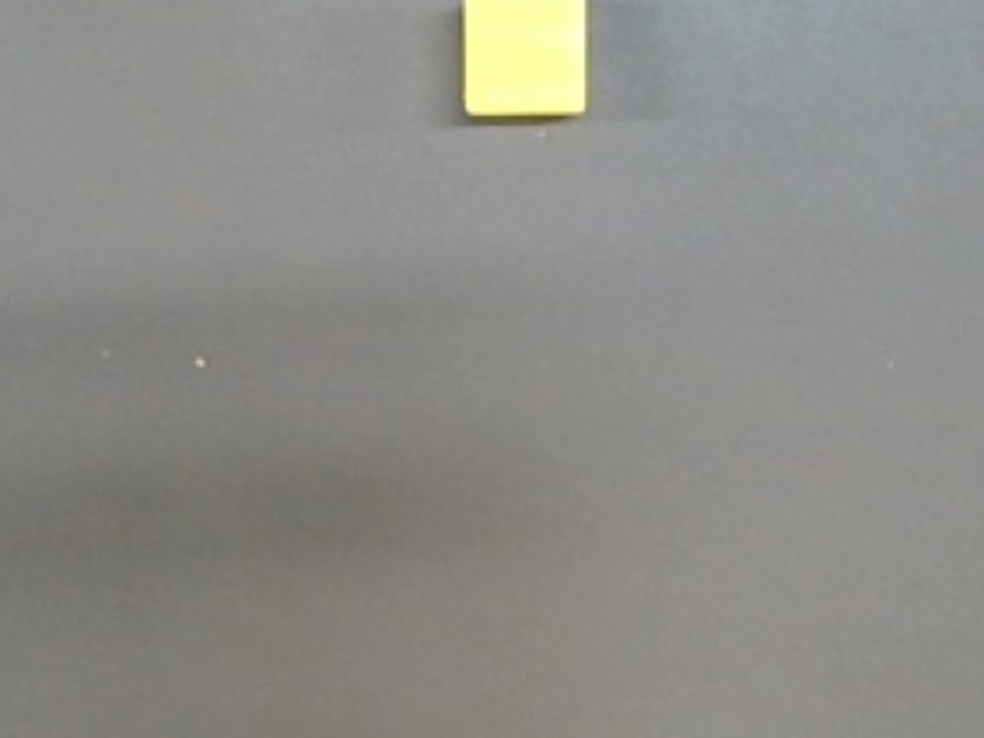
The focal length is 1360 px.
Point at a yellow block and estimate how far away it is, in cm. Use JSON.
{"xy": [523, 33], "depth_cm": 55.0}
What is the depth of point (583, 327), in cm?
61.4
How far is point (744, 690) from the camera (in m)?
0.631
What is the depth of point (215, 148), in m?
0.613
